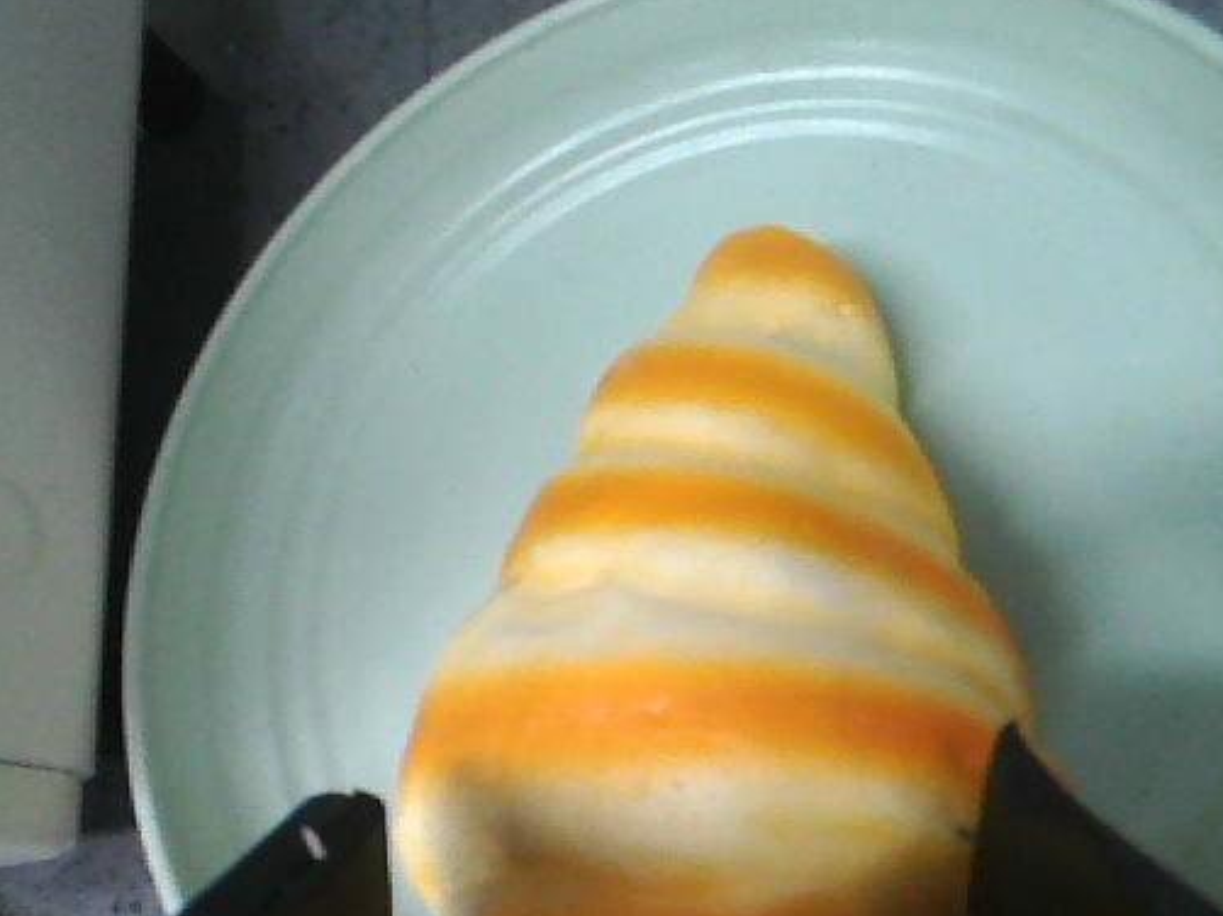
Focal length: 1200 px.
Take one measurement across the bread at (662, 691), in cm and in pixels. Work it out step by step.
True size ≈ 7.0 cm
Endpoints: (429, 691), (1024, 691)
Size in the image = 1024 - 429 = 595 px
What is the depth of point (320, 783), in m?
0.20
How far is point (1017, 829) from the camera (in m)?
0.10
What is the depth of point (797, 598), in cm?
13.4
